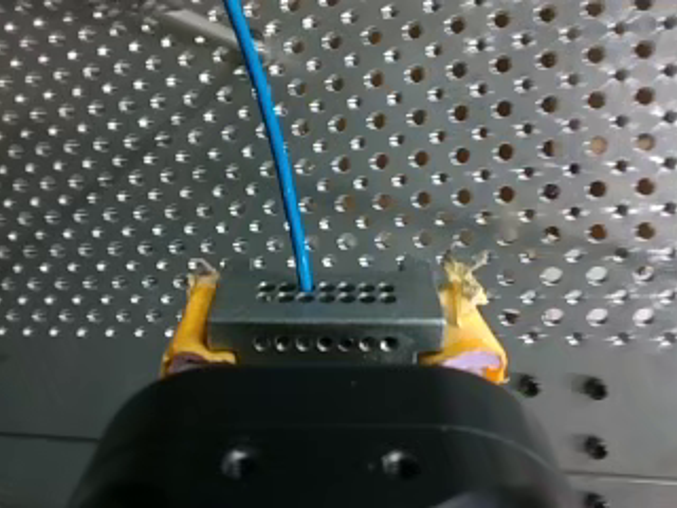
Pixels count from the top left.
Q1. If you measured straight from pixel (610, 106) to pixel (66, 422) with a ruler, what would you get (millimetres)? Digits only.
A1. 357

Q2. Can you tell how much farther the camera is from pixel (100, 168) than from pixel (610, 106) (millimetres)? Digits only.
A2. 73

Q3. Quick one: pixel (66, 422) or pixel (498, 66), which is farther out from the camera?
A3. pixel (66, 422)

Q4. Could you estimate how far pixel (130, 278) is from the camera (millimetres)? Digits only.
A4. 369

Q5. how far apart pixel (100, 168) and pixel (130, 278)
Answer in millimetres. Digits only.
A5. 66

